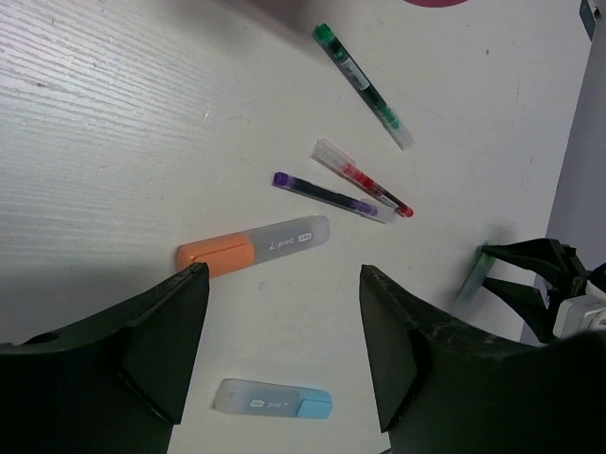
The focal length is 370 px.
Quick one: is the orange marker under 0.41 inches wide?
no
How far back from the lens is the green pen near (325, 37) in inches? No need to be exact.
Along the camera's viewing axis, the green pen near (325, 37) is 10 inches out.
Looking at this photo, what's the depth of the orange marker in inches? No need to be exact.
The distance from the camera to the orange marker is 9 inches.
